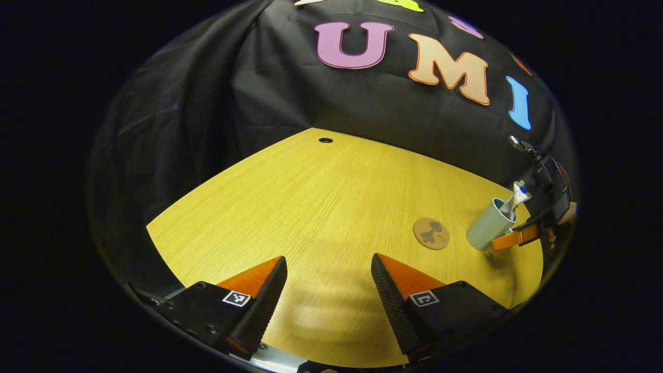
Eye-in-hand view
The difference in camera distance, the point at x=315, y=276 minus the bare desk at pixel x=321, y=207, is -11.0 centimetres.
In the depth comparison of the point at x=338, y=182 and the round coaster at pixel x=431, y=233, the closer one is the round coaster at pixel x=431, y=233.
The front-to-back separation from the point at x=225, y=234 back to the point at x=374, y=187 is 14.9 centimetres.
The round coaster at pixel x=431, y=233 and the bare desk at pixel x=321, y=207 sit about 21.4 centimetres from each other.
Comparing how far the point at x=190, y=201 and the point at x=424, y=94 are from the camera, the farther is the point at x=424, y=94.
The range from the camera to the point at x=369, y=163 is 46.0 centimetres.
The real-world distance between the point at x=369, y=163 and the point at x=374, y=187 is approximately 12.4 centimetres.
